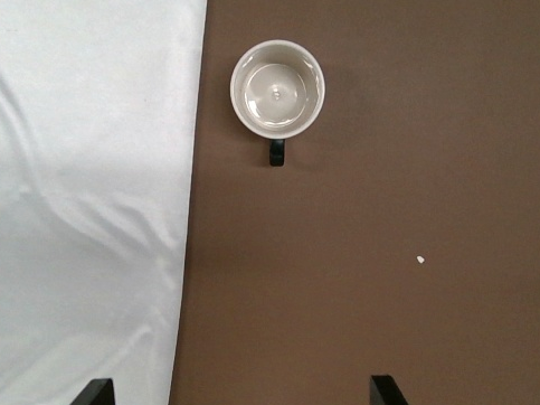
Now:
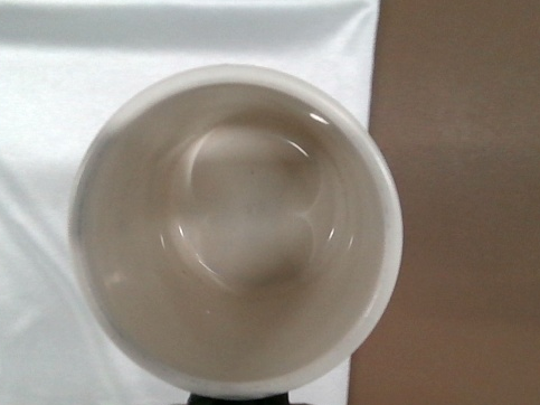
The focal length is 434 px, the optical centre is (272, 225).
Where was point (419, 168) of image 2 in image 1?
[246, 44]
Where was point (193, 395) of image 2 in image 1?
on the gripper
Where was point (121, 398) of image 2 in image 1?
[43, 195]
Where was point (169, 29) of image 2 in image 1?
out of view
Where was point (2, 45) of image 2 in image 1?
out of view
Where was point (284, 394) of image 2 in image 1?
on the gripper
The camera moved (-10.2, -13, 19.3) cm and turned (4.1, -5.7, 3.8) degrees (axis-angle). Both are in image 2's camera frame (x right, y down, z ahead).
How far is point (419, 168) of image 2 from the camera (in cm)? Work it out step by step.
Match in image 1: (246, 44)
Lens distortion: small
Corrected for the turn = (246, 44) rotated by (-4.1, 5.7, -3.8) degrees = (279, 80)
Disparity in x = 279 - 419 = -140 px
Pixels from centre = 279 - 272 = 7 px
Depth = (focal length · move right - pixels from centre · move ahead) / disparity = (434 · (-10.2) - 7 · 19.3) / (-140) = (-4426.8 - 135.1) / (-140) = -4561.9 / (-140) = 32.6 cm
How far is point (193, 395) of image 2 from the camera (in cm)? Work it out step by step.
Match in image 1: it moves with the camera, so can't triangulate
Depth ≈ 13.5 cm
